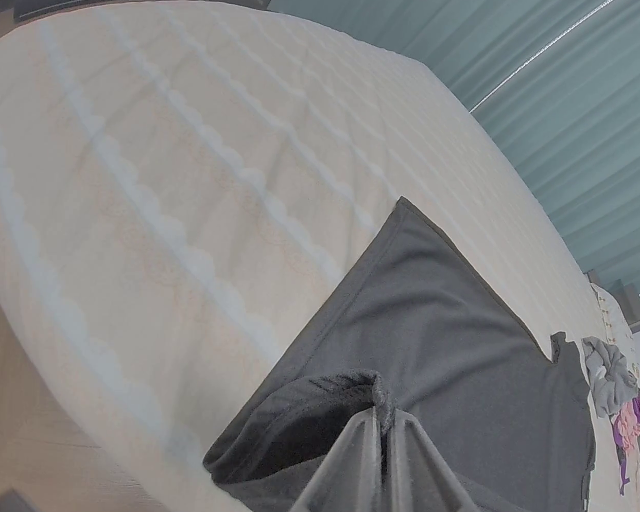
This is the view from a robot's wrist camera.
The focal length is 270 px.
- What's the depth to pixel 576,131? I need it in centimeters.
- The estimated depth of pixel 576,131 from the camera is 94.6 cm.
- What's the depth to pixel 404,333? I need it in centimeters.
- The estimated depth of pixel 404,333 from the camera is 20.6 cm.
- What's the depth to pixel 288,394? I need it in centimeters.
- The estimated depth of pixel 288,394 from the camera is 12.8 cm.
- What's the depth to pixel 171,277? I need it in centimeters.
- The estimated depth of pixel 171,277 from the camera is 15.2 cm.
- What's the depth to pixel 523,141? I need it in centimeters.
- The estimated depth of pixel 523,141 from the camera is 115.9 cm.
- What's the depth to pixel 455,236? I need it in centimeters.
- The estimated depth of pixel 455,236 from the camera is 33.6 cm.
